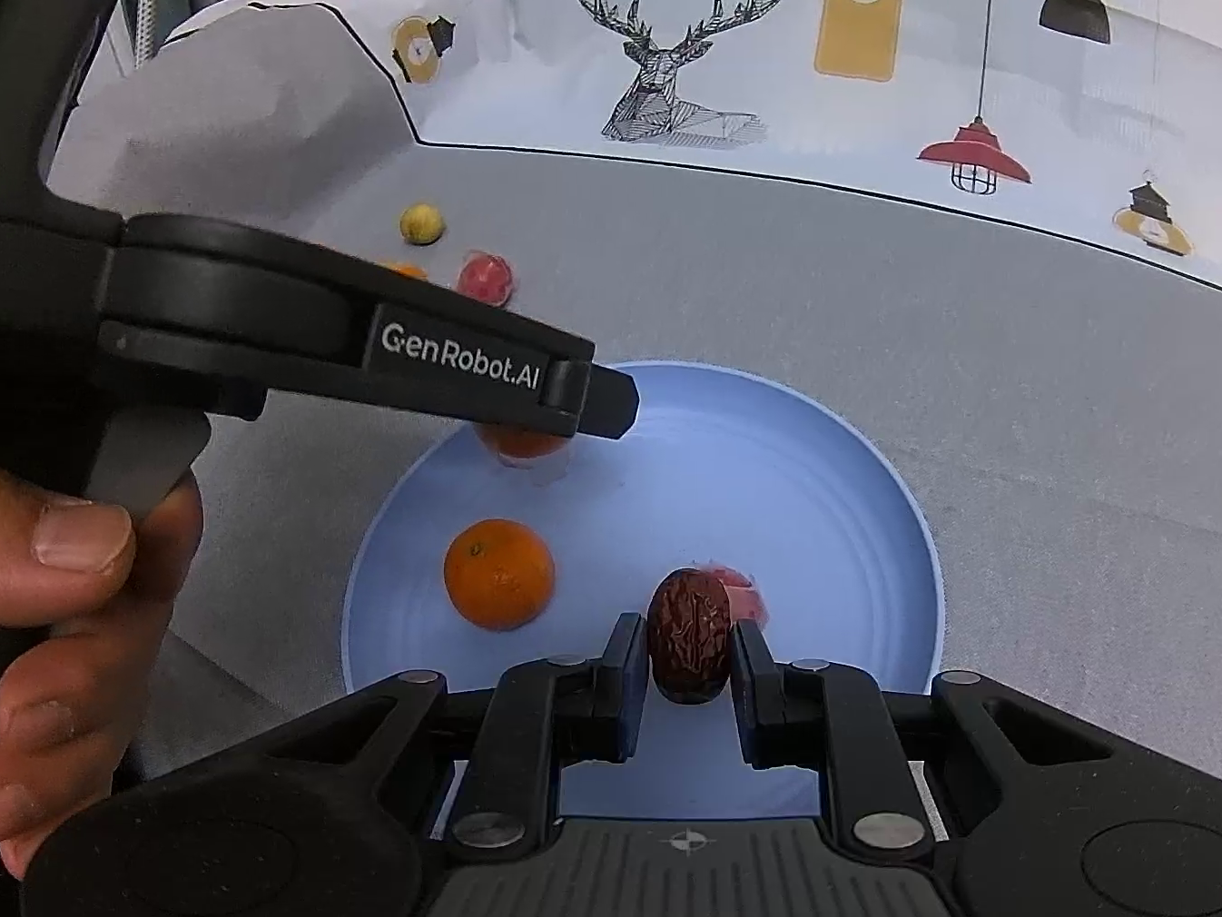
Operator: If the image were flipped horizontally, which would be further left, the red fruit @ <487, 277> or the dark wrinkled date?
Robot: the dark wrinkled date
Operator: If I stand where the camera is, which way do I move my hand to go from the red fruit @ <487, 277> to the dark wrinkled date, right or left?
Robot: right
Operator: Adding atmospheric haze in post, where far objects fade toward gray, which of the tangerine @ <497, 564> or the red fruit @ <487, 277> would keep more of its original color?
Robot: the tangerine
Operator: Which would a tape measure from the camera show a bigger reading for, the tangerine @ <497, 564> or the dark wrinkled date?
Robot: the tangerine
